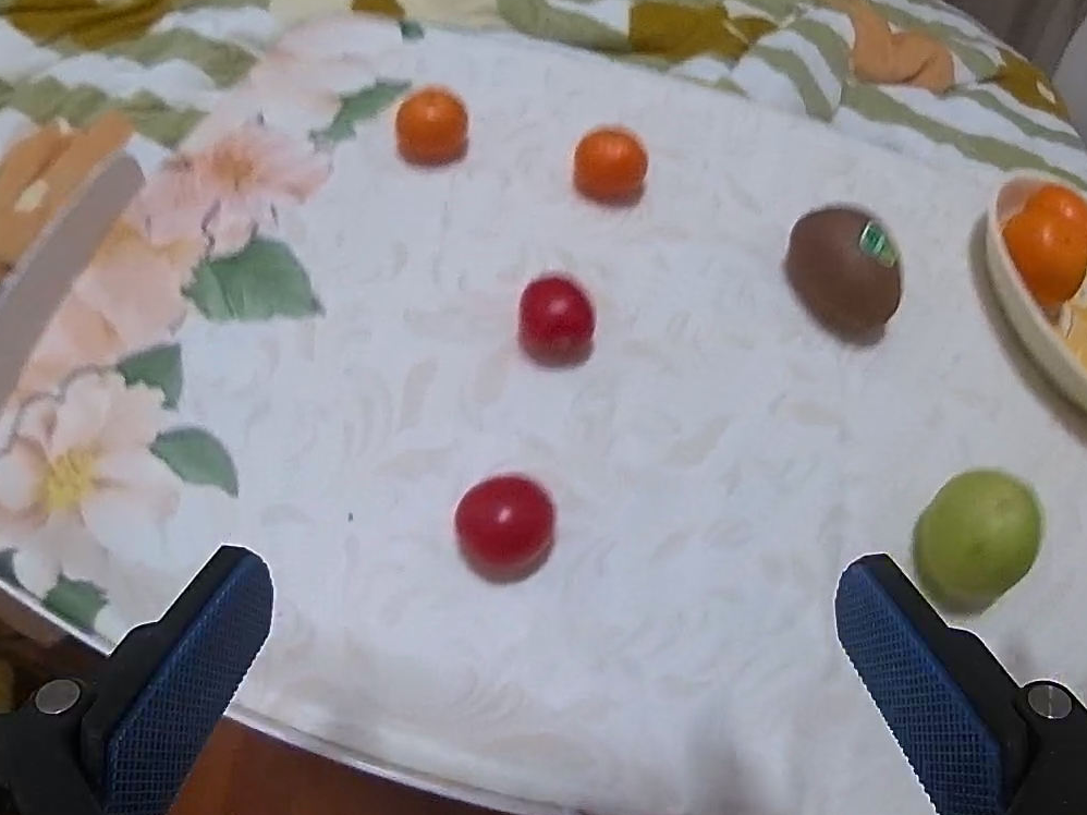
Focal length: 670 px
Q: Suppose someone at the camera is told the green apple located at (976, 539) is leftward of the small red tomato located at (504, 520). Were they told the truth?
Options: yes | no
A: no
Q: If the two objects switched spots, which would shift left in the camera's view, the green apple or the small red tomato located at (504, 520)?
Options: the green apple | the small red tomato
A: the green apple
